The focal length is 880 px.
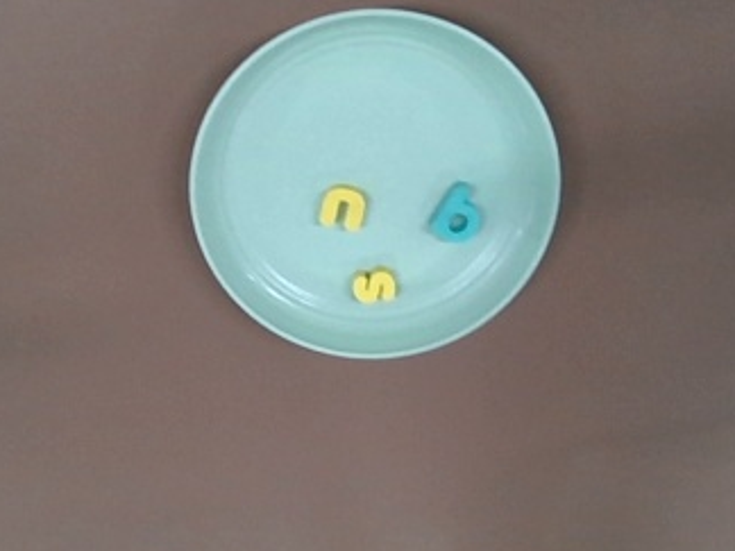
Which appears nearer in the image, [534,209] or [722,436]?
[534,209]

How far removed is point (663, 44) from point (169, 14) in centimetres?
25.8

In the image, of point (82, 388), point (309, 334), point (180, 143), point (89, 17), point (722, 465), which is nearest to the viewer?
point (89, 17)

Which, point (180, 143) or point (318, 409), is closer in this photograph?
point (180, 143)

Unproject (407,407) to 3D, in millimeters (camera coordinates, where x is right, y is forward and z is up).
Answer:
(24, 561, -84)

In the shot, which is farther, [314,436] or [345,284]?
[314,436]

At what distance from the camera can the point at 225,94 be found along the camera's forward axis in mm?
446

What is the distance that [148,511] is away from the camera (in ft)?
1.944

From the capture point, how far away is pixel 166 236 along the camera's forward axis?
1.664ft

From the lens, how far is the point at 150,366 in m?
0.544

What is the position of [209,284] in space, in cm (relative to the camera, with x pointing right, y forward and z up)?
(-9.5, 52.1, -0.6)

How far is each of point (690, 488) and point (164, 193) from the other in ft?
1.291

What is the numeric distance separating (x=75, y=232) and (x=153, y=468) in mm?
173

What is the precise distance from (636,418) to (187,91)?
344mm

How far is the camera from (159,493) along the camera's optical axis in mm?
586

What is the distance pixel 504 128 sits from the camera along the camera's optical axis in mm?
479

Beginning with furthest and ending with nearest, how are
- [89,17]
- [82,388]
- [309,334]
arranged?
1. [82,388]
2. [309,334]
3. [89,17]

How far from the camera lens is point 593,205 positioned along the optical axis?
0.506m

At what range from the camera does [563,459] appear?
58.1cm

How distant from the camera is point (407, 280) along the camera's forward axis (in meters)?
0.518

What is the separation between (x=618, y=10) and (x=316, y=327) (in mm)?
238

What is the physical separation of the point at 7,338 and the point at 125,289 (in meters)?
0.085

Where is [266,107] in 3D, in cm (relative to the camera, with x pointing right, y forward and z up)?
(-5.5, 47.1, 9.0)
